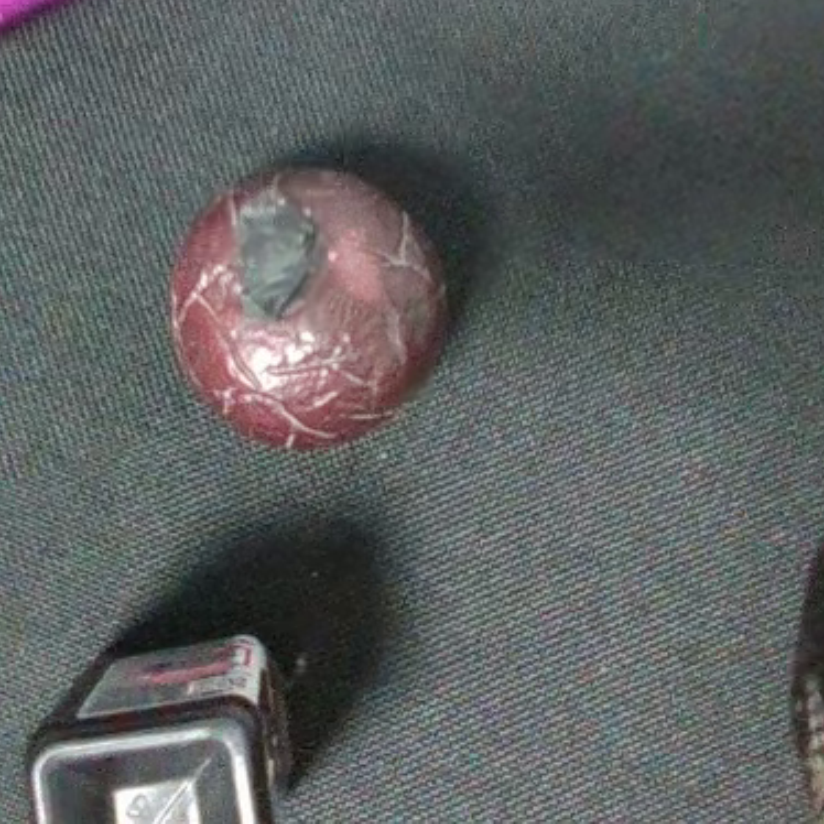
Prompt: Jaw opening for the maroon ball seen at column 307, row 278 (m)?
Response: Approximately 0.054 metres.

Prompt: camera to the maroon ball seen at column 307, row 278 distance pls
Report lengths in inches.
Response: That's 9.9 inches.

